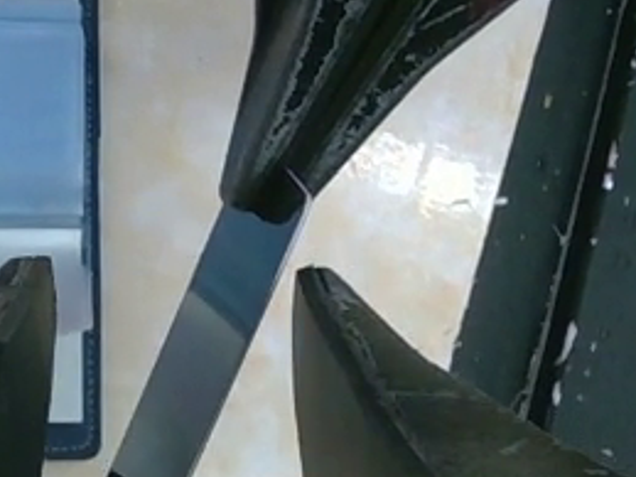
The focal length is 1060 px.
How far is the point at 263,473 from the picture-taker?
34.2 centimetres

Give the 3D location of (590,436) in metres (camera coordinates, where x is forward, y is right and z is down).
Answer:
(0.372, 0.088, 0.064)

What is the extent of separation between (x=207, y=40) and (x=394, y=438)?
0.286m

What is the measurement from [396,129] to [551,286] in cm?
7.5

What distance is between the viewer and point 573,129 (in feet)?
1.278

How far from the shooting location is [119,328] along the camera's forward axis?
336mm

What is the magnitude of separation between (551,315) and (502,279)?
2.1 centimetres

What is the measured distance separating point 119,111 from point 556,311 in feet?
0.533

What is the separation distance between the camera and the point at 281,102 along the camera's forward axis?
15.4cm

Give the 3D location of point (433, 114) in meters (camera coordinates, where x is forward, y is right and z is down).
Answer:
(0.376, 0.039, -0.044)

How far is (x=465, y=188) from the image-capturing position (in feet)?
1.230

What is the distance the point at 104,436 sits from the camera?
0.330 metres

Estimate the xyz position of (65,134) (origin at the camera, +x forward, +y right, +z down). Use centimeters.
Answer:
(33.2, -8.1, -3.3)

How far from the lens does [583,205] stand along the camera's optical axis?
1.267ft

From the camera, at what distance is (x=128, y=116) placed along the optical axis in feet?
1.138

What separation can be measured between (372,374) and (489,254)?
27.6 centimetres

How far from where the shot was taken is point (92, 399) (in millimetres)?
323
